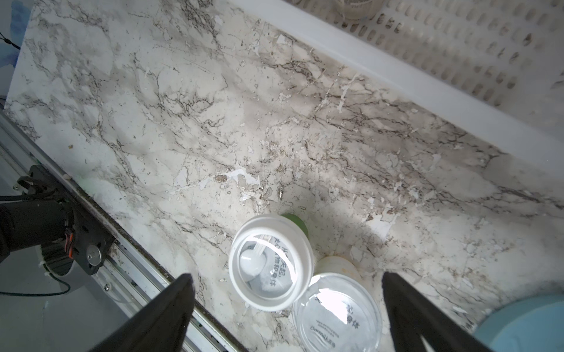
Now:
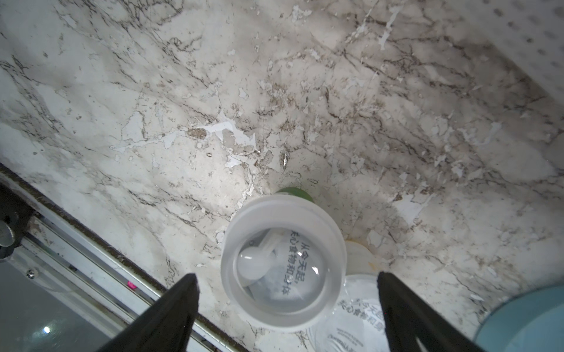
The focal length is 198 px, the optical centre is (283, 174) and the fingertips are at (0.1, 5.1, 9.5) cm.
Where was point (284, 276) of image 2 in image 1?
[271, 272]
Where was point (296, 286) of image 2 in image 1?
[279, 279]
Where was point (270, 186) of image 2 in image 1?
[272, 213]
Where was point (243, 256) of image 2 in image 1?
[243, 257]
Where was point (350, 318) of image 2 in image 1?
[327, 312]
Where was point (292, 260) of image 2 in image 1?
[277, 261]
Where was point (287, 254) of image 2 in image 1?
[274, 257]
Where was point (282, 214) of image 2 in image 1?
[267, 225]
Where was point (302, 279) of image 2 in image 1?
[283, 274]
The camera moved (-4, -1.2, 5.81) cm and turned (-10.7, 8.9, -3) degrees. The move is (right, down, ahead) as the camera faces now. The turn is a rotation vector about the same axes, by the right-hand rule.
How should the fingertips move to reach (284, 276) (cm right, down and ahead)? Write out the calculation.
Same point in image 1: (271, 272)
Lens distortion: small
With the camera's turn undone = (271, 272) rotated by (10.7, -8.9, 3) degrees = (237, 230)
Parallax in x = 237 - 284 = -47 px
Pixels from centre = 237 - 283 = -46 px
Depth = (focal length * move right - pixels from centre * move ahead) / parallax = (198 * (-4) - (-46) * 5.81) / (-47) = (-792 - (-267.26)) / (-47) = -524.74 / (-47) = 11.2 cm
Right of the camera ~ 0.0 cm
Down from the camera ~ 5.4 cm
From the fingertips = (right, down, depth) - fingertips = (0.0, 5.4, 11.2) - (0.1, 5.1, 9.5) = (-0.1, 0.3, 1.7) cm
Between the fingers? maybe
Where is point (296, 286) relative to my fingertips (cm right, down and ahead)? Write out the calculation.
Same point in image 1: (279, 279)
Lens distortion: small
With the camera's turn undone = (279, 279) rotated by (10.7, -8.9, 3) degrees = (245, 236)
Parallax in x = 245 - 296 = -51 px
Pixels from centre = 245 - 283 = -38 px
Depth = (focal length * move right - pixels from centre * move ahead) / parallax = (198 * (-4) - (-38) * 5.81) / (-51) = (-792 - (-220.78)) / (-51) = -571.22 / (-51) = 11.2 cm
Right of the camera ~ 0.7 cm
Down from the camera ~ 5.9 cm
From the fingertips = (right, down, depth) - fingertips = (0.7, 5.9, 11.2) - (0.1, 5.1, 9.5) = (0.6, 0.8, 1.7) cm
Between the fingers? maybe
